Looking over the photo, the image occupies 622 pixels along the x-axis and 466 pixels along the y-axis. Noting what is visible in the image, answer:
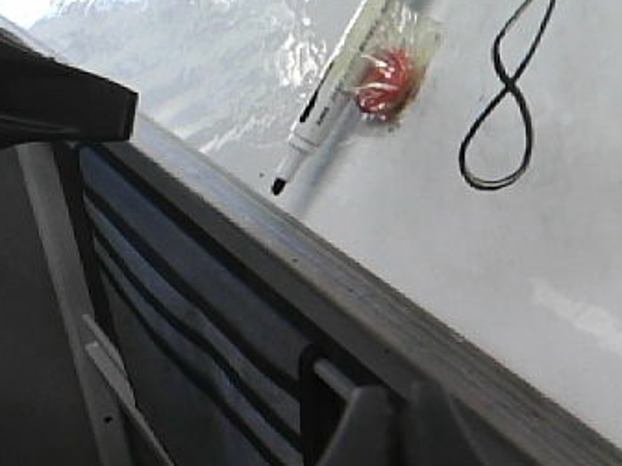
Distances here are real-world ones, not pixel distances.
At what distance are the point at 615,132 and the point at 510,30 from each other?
69 mm

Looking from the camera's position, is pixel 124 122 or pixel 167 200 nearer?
pixel 124 122

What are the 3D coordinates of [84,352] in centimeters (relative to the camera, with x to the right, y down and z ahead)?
(-28.8, 15.2, 120.4)

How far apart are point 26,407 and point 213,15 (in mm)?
858

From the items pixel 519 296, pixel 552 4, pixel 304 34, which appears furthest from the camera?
pixel 304 34

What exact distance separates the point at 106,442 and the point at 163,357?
678 millimetres

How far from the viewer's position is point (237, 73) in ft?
1.550

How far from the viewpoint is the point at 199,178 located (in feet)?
1.514

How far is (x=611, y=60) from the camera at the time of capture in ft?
0.953

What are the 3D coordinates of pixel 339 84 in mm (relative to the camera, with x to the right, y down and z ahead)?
(12, -62, 377)

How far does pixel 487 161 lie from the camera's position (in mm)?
319

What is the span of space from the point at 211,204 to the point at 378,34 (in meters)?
0.122

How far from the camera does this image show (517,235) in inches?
11.76

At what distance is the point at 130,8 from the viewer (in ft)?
1.975

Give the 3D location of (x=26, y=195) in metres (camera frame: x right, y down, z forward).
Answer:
(-0.336, -0.046, 1.120)

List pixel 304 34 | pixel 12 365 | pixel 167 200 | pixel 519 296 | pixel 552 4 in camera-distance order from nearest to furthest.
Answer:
pixel 519 296 < pixel 552 4 < pixel 304 34 < pixel 167 200 < pixel 12 365

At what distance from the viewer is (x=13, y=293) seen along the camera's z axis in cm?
116.2

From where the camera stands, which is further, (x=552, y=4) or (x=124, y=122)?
(x=124, y=122)

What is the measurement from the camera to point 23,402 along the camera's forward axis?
4.021ft

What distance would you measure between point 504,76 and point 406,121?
0.162 ft

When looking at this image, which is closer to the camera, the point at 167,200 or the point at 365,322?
the point at 365,322

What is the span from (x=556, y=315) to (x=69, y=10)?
1.681 feet

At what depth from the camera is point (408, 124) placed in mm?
358
